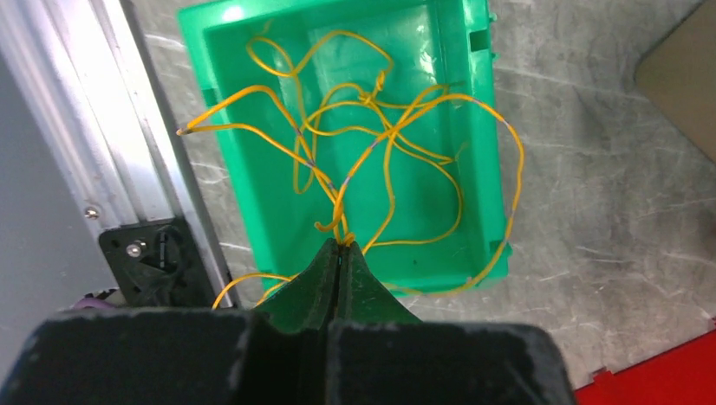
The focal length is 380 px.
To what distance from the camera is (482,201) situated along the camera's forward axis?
164mm

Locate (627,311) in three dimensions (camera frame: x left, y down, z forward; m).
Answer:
(-0.194, 0.078, 0.266)

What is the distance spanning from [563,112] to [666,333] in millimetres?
188

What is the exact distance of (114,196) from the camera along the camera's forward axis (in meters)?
0.27

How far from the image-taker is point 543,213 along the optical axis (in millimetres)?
245

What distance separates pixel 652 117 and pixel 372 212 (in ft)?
0.58

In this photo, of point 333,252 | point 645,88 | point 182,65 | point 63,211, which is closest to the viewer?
point 333,252

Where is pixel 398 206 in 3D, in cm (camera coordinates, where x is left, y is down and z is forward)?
(-2.7, 0.3, 25.0)

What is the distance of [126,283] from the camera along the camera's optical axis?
0.29 m

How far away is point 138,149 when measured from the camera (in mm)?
254

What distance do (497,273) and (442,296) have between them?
0.347ft

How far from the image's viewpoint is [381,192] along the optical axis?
0.25 m

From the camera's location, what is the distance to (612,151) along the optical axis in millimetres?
227

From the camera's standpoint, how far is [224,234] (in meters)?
0.28

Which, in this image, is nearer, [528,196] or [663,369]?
[528,196]

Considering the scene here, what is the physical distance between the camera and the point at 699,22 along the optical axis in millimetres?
182

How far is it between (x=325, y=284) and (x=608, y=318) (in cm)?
26.6

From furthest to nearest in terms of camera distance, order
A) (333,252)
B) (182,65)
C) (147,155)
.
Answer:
1. (147,155)
2. (182,65)
3. (333,252)

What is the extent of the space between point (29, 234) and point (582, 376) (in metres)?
0.44

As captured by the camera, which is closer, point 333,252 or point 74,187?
point 333,252

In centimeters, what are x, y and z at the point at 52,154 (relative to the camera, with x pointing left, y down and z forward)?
(21.4, -3.4, 26.0)

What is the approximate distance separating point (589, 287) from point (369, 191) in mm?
171

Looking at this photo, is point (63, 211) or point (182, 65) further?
point (63, 211)
